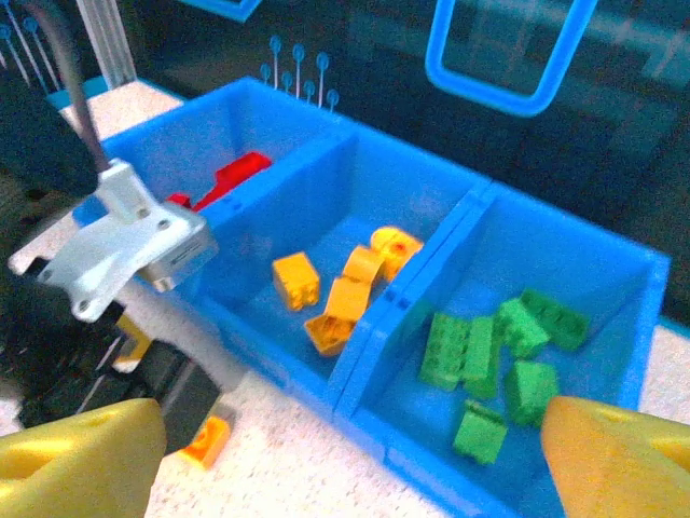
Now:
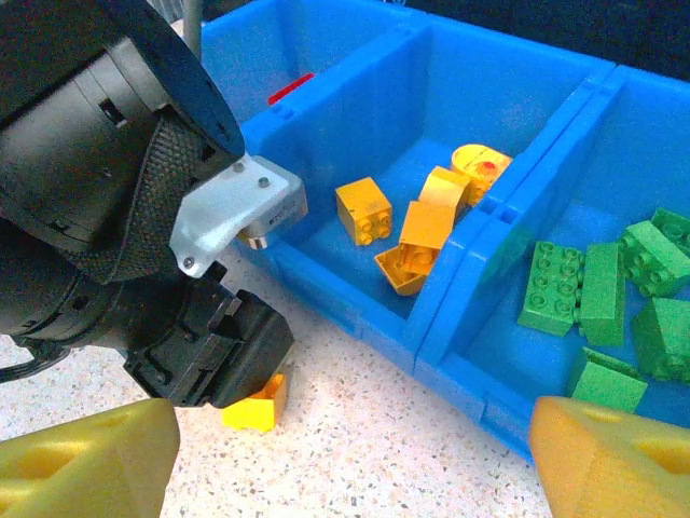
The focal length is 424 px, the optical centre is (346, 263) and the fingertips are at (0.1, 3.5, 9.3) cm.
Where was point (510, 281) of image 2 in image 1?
[413, 344]
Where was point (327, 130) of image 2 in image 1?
[267, 214]
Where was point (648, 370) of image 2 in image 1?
[512, 417]
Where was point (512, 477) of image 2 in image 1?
[409, 508]
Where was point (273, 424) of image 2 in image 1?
[211, 471]
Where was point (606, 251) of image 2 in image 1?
[484, 324]
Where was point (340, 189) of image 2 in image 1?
[276, 262]
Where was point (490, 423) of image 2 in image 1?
[390, 464]
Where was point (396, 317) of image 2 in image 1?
[319, 377]
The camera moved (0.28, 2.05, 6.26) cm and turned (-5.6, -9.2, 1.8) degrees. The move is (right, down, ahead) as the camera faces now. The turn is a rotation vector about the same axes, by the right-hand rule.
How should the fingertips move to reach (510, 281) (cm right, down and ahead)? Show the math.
In image 1: (413, 344)
Lens distortion: small, but the shift is too small to rely on once the turn is undone
Depth by eye ≈ 29.0 cm
Right of the camera = (x - centre x) · depth / focal length = (510 - 346) · 29.0 / 424 = 11.2 cm
Down from the camera = (y - centre y) · depth / focal length = (281 - 263) · 29.0 / 424 = 1.2 cm
From the fingertips = (right, down, depth) - fingertips = (11.2, 1.2, 29.0) - (0.1, 3.5, 9.3) = (11.1, -2.3, 19.7) cm
If I closed now, would that point be between the fingertips? no
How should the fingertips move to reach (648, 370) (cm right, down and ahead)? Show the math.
In image 1: (512, 417)
Lens distortion: small
Corrected for the turn = (512, 417) rotated by (5.6, 9.2, -1.8) degrees = (594, 375)
Shift in x = 594 - 648 = -54 px
Pixels from centre = 594 - 346 = 248 px
Depth = (focal length · move right - pixels from centre · move ahead) / shift = (424 · 0.28 - 248 · 6.26) / (-54) = (118.72 - 1552.48) / (-54) = -1433.76 / (-54) = 26.6 cm
Right of the camera ≈ 19.3 cm
Down from the camera ≈ 6.8 cm
From the fingertips = (right, down, depth) - fingertips = (19.3, 6.8, 26.6) - (0.1, 3.5, 9.3) = (19.2, 3.3, 17.3) cm
If I closed now, would that point be between the fingertips? no
